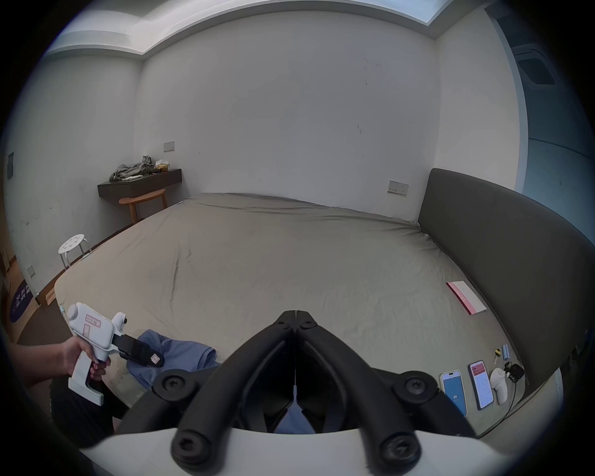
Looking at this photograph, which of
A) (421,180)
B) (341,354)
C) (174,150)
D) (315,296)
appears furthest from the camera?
(174,150)

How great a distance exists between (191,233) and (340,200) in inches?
42.91

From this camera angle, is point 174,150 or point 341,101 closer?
point 341,101

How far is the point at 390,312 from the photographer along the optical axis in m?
0.474

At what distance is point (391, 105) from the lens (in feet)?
3.149

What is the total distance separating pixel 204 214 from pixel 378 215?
51.36 inches

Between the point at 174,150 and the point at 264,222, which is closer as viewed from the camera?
the point at 264,222

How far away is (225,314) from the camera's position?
0.426 m

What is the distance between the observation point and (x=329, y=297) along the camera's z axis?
1.725 ft

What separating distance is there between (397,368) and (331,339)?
1.392 ft

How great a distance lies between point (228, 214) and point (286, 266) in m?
0.617

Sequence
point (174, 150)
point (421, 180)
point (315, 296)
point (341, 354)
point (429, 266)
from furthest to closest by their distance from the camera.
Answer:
point (174, 150), point (421, 180), point (429, 266), point (315, 296), point (341, 354)

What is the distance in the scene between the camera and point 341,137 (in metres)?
1.153

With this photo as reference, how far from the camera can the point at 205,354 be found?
0.286 meters

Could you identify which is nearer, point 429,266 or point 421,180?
point 429,266

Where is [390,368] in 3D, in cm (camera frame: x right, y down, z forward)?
(22.5, 31.5, 31.0)

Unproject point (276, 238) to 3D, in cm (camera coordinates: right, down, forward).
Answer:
(-10.0, -0.1, 84.3)

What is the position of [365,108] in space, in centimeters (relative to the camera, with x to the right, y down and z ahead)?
(51.0, -97.2, 101.7)

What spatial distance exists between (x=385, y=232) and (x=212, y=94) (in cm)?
180.2

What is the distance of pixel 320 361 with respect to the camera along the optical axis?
0.207 ft

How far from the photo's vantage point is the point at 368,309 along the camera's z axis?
48.6cm

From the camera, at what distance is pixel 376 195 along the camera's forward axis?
1298 millimetres

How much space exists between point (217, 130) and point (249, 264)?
1.305 meters
